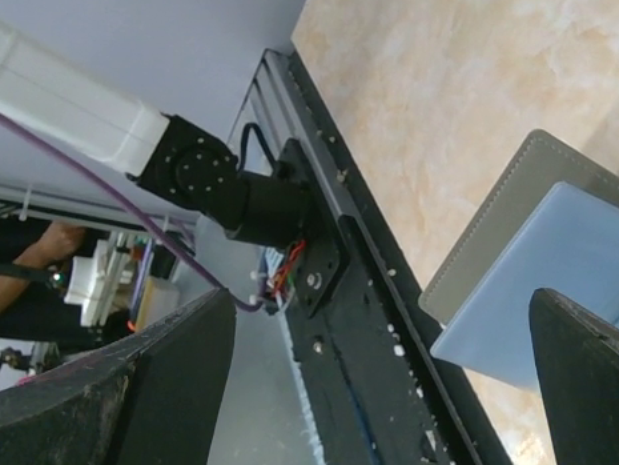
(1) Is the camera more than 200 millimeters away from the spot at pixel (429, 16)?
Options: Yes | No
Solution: Yes
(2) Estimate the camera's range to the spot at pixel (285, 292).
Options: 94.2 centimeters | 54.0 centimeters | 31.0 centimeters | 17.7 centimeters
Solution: 54.0 centimeters
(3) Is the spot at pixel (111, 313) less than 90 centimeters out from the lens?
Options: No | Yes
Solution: No
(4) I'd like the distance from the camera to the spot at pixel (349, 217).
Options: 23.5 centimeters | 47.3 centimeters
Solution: 47.3 centimeters
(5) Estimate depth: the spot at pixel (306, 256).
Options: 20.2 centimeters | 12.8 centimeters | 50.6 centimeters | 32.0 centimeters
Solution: 50.6 centimeters
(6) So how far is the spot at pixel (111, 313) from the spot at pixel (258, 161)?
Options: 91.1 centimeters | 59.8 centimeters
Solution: 91.1 centimeters
